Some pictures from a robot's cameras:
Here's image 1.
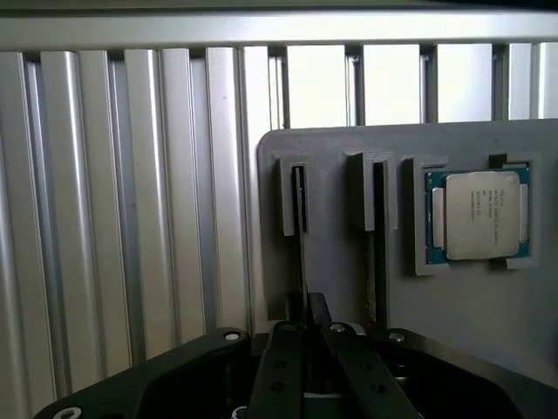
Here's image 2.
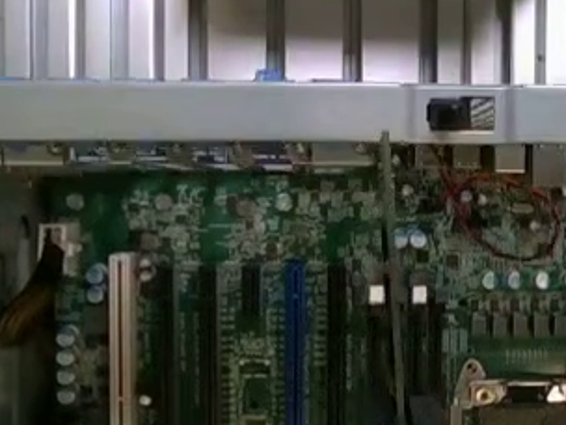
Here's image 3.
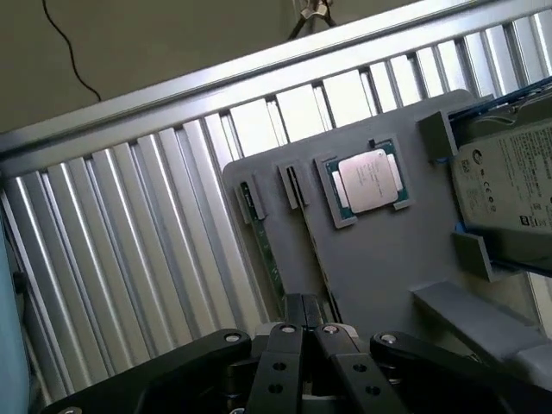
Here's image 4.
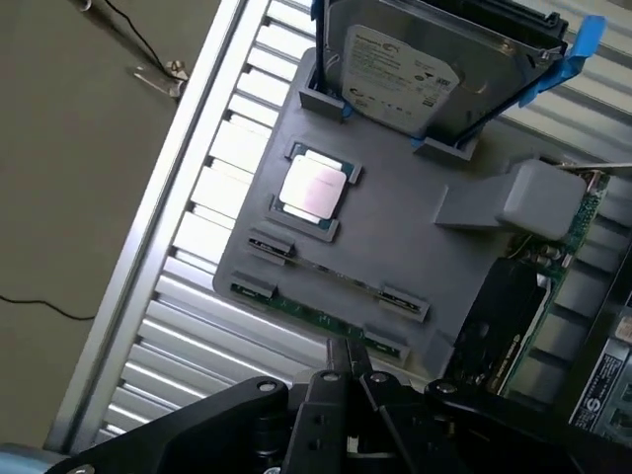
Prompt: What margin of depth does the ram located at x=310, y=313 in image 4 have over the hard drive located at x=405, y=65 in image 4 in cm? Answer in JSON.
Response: {"answer_cm": 10.2}

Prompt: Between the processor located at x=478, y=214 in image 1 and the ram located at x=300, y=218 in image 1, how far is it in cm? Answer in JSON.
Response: {"answer_cm": 8.6}

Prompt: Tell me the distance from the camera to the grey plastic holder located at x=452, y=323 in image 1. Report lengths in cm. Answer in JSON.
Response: {"answer_cm": 18.0}

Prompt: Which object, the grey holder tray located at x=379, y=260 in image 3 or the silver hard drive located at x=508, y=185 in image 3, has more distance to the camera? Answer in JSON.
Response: {"answer": "grey holder tray"}

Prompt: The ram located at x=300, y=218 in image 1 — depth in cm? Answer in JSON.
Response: {"answer_cm": 15.1}

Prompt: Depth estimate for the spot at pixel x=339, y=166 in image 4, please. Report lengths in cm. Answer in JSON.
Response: {"answer_cm": 29.1}

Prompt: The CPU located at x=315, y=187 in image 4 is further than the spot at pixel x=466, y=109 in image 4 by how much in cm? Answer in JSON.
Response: {"answer_cm": 7.4}

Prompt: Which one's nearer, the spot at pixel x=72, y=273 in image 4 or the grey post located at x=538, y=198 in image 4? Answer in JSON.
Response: {"answer": "grey post located at x=538, y=198 in image 4"}

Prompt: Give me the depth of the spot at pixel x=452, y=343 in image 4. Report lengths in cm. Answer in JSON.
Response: {"answer_cm": 28.3}

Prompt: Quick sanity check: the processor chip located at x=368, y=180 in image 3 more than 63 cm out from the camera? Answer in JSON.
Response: {"answer": false}

